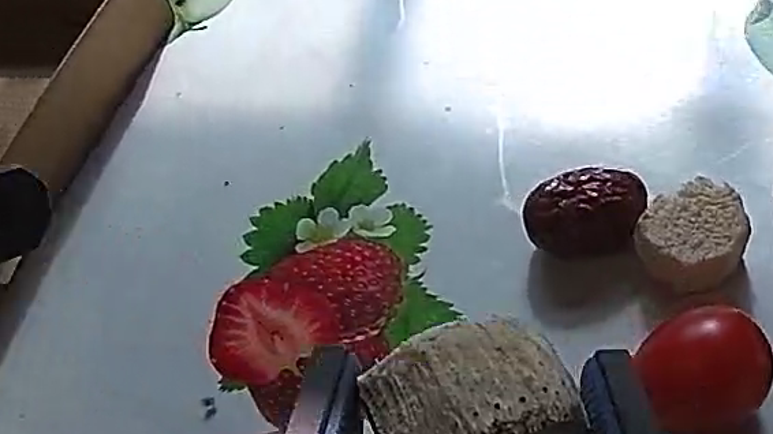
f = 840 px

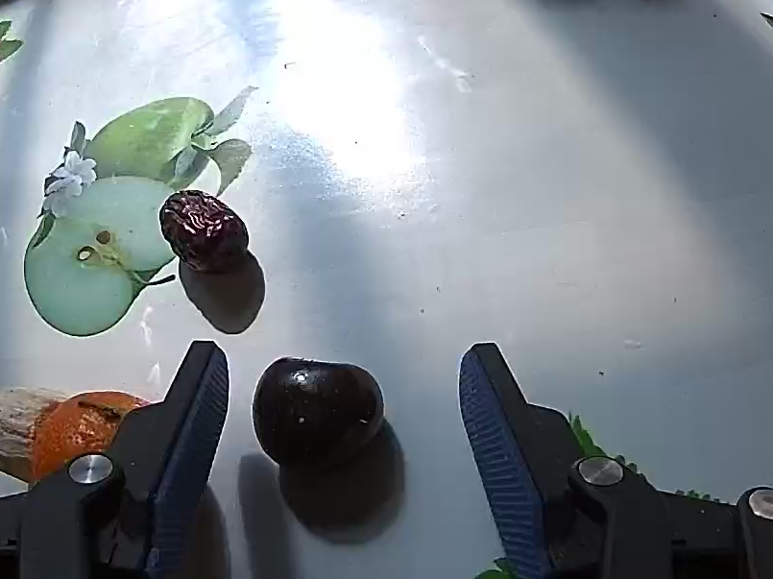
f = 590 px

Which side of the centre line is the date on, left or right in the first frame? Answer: right
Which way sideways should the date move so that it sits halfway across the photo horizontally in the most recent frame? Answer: right
